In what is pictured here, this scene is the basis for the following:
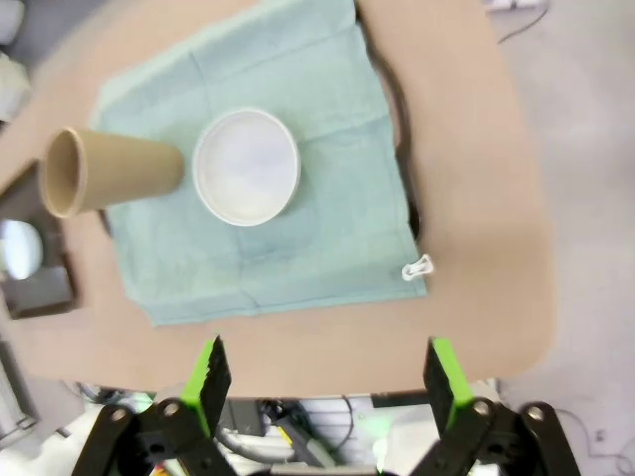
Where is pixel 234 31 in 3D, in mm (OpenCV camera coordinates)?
(-88, -225, 345)

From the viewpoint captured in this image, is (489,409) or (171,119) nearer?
(489,409)

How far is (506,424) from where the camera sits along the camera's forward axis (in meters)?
0.087

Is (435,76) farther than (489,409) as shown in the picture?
Yes

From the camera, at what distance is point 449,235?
34.6cm

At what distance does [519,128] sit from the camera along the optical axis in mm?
303

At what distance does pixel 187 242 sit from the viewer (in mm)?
420

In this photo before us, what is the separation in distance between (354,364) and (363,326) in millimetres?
53

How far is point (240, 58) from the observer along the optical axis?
0.364 m

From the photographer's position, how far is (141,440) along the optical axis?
8.3cm

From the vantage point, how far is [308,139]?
358 mm

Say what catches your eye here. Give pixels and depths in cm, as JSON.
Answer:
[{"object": "white bowl", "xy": [244, 167], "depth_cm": 37.1}]

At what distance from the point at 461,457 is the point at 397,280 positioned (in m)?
0.278

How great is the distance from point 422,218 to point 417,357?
0.153 metres

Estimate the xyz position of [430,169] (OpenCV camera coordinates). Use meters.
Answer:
(0.111, -0.068, 0.343)

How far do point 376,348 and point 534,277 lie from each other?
189mm

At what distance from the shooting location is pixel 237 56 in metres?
0.362
